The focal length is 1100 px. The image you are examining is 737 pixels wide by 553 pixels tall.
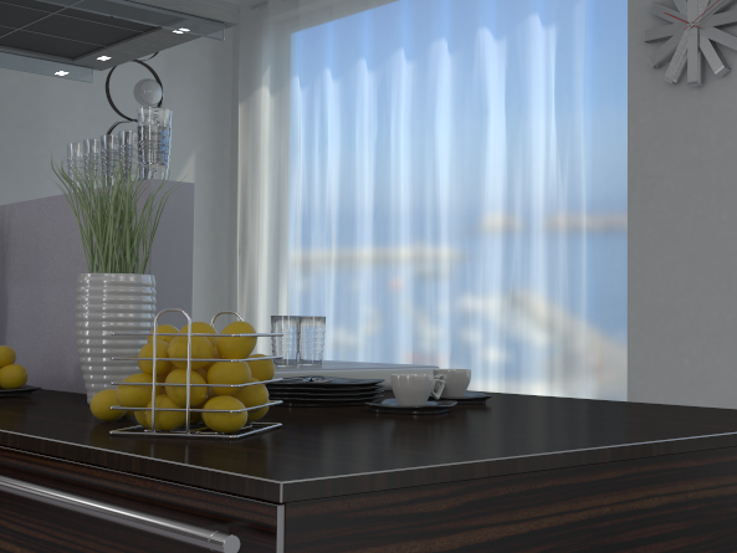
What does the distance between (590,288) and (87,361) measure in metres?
3.36

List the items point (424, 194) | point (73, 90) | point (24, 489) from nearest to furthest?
point (24, 489) → point (424, 194) → point (73, 90)

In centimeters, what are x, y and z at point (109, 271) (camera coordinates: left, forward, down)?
(48, 207, -1)

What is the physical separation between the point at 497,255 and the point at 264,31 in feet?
8.51

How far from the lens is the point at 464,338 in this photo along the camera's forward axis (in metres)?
5.63

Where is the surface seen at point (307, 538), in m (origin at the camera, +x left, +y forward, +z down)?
(0.06, 1.11, 0.26)

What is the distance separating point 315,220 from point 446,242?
1.17 metres

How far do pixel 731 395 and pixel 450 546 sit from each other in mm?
3444

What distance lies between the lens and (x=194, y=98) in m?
7.30

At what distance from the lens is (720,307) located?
4452 mm

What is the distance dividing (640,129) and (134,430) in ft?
11.9

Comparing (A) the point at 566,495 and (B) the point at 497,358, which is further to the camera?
(B) the point at 497,358

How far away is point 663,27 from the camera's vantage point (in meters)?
4.65

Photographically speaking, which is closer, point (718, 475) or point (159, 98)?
point (718, 475)

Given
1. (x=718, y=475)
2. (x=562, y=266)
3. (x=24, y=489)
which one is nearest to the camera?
(x=24, y=489)

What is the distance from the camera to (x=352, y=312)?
20.8 ft

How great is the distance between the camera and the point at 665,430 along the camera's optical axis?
166cm

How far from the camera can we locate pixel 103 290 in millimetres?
2048

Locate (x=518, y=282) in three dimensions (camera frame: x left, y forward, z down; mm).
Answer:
(-740, 5394, 30)

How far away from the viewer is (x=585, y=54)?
517cm

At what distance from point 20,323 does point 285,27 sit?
15.0 ft

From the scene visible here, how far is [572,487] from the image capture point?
139 cm

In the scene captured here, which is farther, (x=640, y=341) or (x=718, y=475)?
(x=640, y=341)
